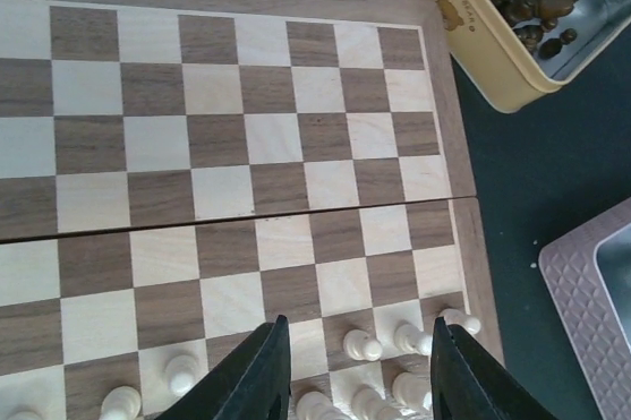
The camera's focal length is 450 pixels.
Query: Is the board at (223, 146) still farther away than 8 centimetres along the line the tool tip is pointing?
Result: yep
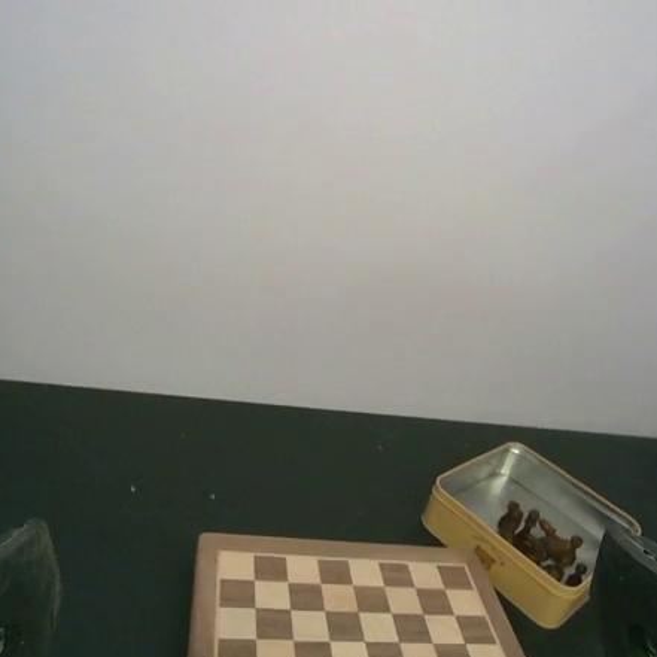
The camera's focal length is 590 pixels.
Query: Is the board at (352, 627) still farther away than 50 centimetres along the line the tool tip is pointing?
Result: nope
